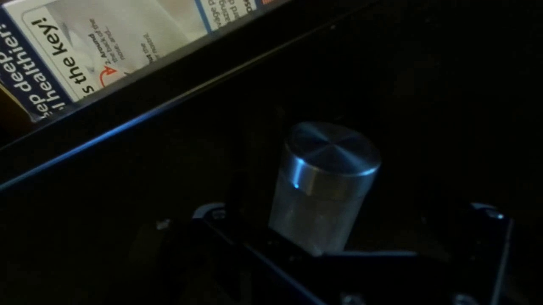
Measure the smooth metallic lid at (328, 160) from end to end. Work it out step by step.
Physical size ~ 4.0 cm
Opposite edges: (283, 153), (378, 169)
Size in pixels = sqrt((378 - 283)**2 + (169 - 153)**2) = 96 px
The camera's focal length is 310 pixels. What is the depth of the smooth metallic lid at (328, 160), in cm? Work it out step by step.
Distance = focal length * physical size / size in pixels = 310 * 4.0 / 96 = 12.9 cm
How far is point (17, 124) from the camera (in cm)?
19.7
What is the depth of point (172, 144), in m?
0.155
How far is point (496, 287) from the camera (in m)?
0.073
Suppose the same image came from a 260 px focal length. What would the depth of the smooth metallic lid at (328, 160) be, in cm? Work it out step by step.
Distance = focal length * physical size / size in pixels = 260 * 4.0 / 96 = 10.8 cm
